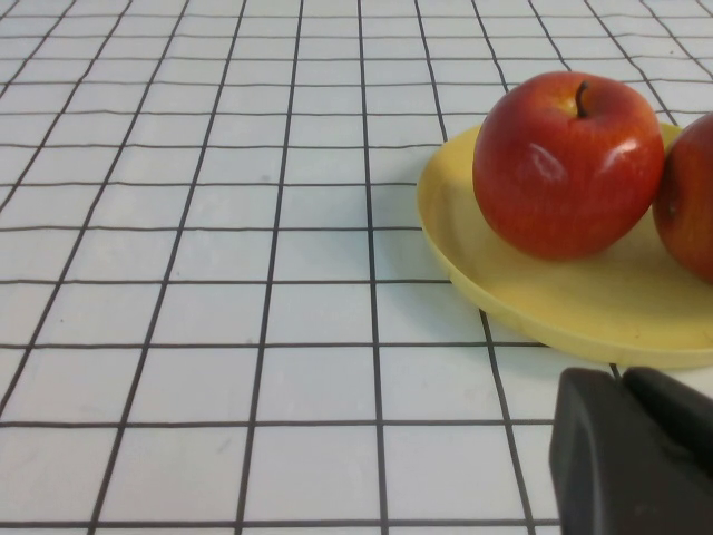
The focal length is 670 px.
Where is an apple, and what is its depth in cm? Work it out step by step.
Pixel: (568, 153)
Opposite edges: (552, 258), (583, 73)
Apparent size = sqrt((583 - 552)**2 + (258 - 73)**2) = 188 px
Actual size ~ 8.1 cm
Depth = focal length * actual size / apparent size = 670 * 8.1 / 188 = 28.9 cm
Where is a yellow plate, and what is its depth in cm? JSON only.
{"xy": [625, 307], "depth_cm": 29.4}
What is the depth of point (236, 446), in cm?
24.6
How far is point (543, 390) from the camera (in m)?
0.26
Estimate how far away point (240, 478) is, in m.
0.24
